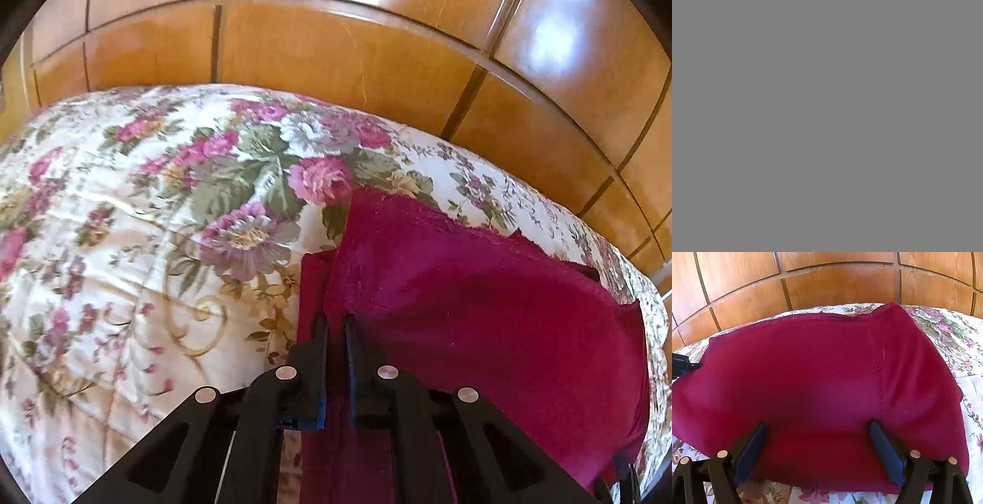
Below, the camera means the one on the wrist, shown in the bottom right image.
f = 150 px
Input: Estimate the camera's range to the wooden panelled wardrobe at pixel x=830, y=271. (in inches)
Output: 15.7 inches
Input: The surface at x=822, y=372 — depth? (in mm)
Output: 128 millimetres
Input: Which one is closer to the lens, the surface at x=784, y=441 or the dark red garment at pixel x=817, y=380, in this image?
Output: The surface at x=784, y=441
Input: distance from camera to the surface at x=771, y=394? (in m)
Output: 0.124 metres
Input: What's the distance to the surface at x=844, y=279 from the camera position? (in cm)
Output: 41.4 centimetres
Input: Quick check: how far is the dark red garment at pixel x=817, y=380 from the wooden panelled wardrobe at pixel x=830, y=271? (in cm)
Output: 44.6 centimetres
